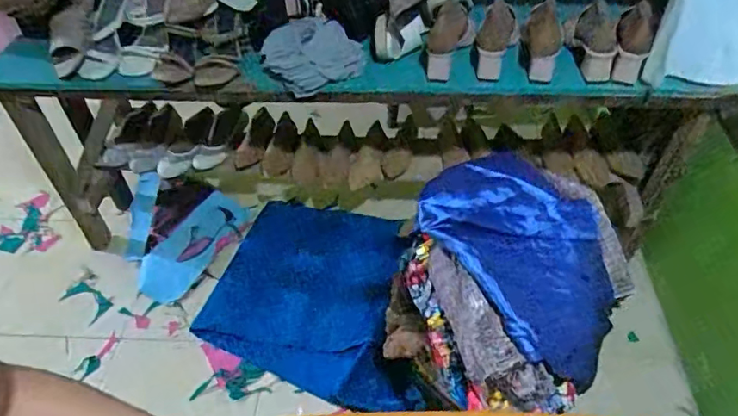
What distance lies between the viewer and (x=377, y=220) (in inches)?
63.52

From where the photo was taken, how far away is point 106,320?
143.3 cm

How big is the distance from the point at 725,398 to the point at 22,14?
1704mm

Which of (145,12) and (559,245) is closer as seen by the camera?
(559,245)

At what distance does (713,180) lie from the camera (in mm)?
1150

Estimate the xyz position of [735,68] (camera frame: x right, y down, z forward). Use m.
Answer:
(0.667, -0.253, 0.954)

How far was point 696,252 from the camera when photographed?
1255mm

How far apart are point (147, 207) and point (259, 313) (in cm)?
52.2

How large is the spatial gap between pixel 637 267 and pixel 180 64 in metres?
1.22

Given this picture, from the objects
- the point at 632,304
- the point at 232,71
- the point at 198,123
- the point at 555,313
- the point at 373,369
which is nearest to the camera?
the point at 555,313

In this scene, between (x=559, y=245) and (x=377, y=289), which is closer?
(x=559, y=245)

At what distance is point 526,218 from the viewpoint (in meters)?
0.81

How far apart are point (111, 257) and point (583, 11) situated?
4.520 feet

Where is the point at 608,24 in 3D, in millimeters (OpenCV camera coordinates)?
(453, -346, 1000)

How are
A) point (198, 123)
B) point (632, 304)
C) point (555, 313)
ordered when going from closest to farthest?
point (555, 313) < point (632, 304) < point (198, 123)

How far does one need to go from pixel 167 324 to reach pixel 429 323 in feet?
2.91

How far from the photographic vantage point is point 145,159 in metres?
1.45

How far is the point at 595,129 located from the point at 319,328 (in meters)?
0.91

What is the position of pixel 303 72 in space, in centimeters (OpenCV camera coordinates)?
(-13.2, -27.3, 108.1)

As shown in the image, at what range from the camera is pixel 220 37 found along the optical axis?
1145mm

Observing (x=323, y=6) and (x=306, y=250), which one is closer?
(x=323, y=6)

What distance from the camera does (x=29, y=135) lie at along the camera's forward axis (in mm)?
1277

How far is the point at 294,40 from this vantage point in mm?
1098
